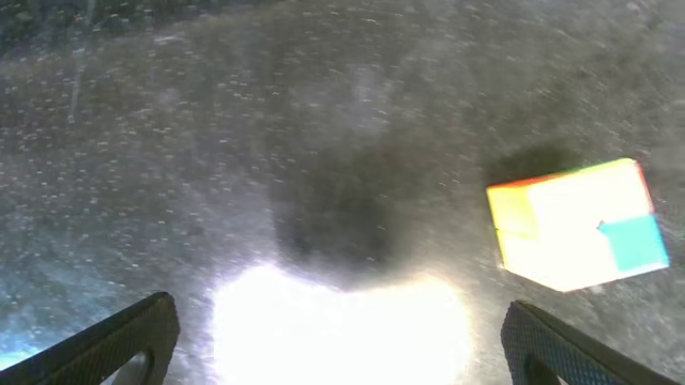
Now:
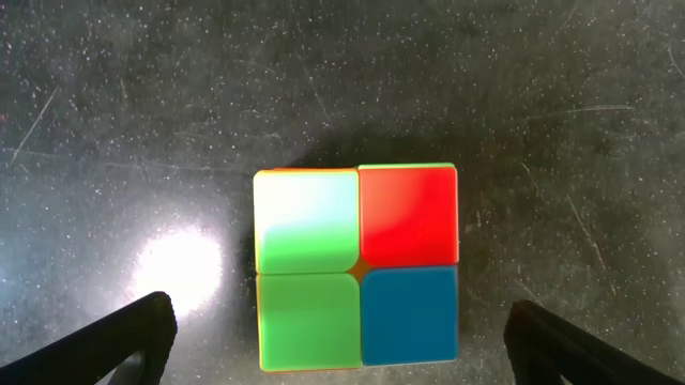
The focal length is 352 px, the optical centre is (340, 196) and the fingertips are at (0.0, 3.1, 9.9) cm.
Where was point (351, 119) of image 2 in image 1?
[523, 148]
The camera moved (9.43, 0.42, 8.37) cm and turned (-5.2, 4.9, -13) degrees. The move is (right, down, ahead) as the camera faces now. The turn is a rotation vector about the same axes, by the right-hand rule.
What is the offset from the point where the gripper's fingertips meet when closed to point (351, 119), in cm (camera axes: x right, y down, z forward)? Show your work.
In image 1: (523, 148)
Lens distortion: small
With the camera's turn undone = (523, 148) rotated by (5.2, -4.9, 13) degrees = (498, 156)
Disparity in x = 498 - 351 = 147 px
Pixels from centre = 498 - 340 = 158 px
Depth = (focal length * move right - pixels from centre * move ahead) / disparity = (352 * 9.43 - 158 * 8.37) / 147 = (3319.36 - 1322.46) / 147 = 1996.9 / 147 = 13.6 cm
Right of the camera = (x - centre x) * depth / focal length = (351 - 340) * 13.6 / 352 = 0.4 cm
Down from the camera = (y - centre y) * depth / focal length = (119 - 196) * 13.6 / 352 = -3.0 cm
Offset = (right, down, depth) - fingertips = (0.4, -3.0, 13.6) - (0.0, 3.1, 9.9) = (0.4, -6.1, 3.7) cm
Would closing now pinch that exact spot? no
